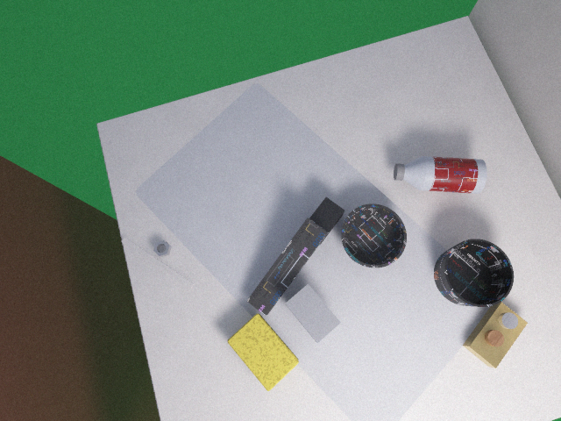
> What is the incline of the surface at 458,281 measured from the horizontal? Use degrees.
0
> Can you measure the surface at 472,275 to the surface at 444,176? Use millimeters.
181
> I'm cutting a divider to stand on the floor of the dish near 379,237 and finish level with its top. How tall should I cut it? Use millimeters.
35
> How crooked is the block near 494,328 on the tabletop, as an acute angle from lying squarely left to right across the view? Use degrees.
49
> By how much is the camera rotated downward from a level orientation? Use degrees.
76
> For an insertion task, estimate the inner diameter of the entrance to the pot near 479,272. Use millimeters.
102
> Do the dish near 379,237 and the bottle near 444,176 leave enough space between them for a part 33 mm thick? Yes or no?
yes
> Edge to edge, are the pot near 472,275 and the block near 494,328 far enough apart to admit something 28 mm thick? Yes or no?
no
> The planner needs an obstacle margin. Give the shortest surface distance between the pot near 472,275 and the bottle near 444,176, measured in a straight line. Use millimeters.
92
